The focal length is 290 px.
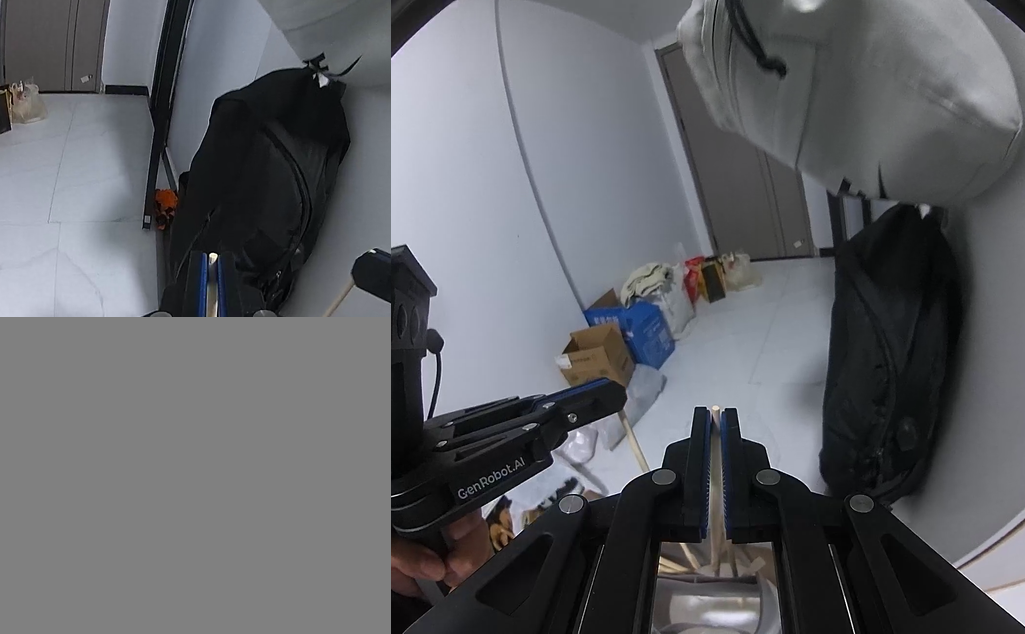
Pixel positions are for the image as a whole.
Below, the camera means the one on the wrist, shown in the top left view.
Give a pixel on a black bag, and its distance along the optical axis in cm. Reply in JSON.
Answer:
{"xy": [273, 170], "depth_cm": 31.9}

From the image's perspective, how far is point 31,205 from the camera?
104.9 centimetres

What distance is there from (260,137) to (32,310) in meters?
0.807

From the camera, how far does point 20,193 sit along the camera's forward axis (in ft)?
3.595

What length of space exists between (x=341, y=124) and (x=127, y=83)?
2.105m

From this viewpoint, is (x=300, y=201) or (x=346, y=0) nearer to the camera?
(x=346, y=0)

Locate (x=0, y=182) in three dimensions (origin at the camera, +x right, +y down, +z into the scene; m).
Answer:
(-0.886, 0.083, 1.117)

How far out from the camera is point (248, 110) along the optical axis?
0.362m

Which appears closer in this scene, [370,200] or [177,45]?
[370,200]

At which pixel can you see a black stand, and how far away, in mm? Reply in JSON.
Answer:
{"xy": [172, 55], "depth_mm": 747}

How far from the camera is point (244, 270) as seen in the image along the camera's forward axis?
0.366m

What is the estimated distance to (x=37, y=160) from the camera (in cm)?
131.4

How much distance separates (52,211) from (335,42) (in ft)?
3.672

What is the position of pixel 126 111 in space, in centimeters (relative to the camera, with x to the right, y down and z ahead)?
(-47.5, -32.6, 197.1)

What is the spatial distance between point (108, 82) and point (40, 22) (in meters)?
0.751

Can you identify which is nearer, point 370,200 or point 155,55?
point 370,200

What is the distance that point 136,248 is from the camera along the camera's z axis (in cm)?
98.3

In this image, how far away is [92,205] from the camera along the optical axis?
1.132 meters

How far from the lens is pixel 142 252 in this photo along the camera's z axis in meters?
0.978
